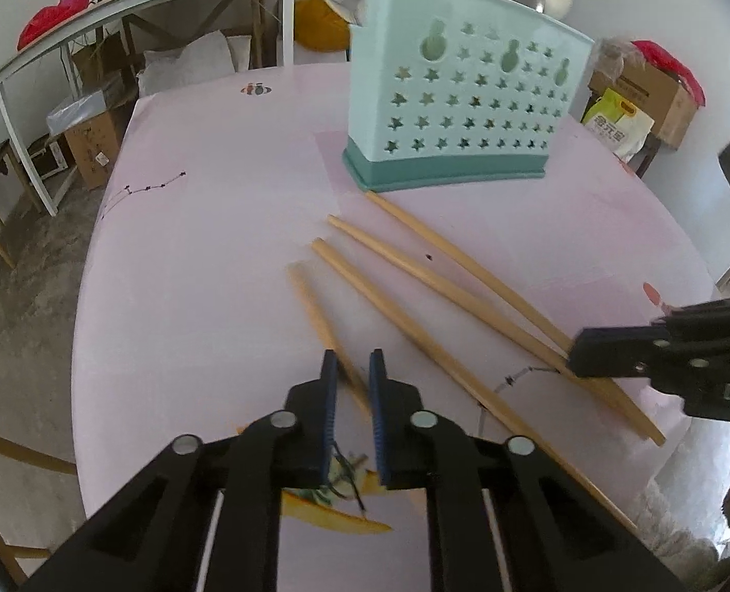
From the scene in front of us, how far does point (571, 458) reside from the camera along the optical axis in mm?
112

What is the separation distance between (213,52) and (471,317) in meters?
1.480

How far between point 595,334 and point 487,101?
0.156 m

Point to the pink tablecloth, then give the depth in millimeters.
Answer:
[208,242], 165 millimeters

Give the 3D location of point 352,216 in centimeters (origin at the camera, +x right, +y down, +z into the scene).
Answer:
(-0.7, -4.8, 18.6)

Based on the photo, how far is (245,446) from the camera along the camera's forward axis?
6.7 cm

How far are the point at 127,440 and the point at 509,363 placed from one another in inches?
7.09

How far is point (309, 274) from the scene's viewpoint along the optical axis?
15.9 cm

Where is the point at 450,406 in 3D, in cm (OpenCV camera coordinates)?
(3.6, 4.7, 12.6)

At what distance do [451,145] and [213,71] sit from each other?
1371mm

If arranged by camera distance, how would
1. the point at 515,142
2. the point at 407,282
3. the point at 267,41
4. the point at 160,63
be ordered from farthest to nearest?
the point at 267,41, the point at 160,63, the point at 515,142, the point at 407,282

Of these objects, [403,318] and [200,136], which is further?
[200,136]

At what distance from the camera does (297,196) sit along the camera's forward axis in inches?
7.60

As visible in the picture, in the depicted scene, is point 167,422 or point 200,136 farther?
point 200,136

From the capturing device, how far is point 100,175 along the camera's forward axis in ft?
2.895

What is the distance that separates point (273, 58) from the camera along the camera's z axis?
1.216 metres

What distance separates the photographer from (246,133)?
9.52 inches

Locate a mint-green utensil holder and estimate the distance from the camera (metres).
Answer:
[455,108], 0.168 metres

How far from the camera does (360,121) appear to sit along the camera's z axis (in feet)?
0.581
